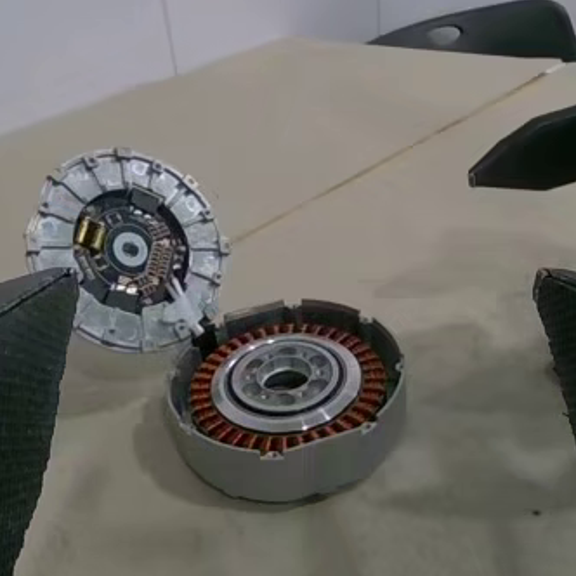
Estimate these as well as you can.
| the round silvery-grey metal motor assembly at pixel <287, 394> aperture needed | 8 centimeters |
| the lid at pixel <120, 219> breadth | 7 centimeters |
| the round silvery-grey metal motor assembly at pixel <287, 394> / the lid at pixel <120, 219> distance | 8 centimeters |
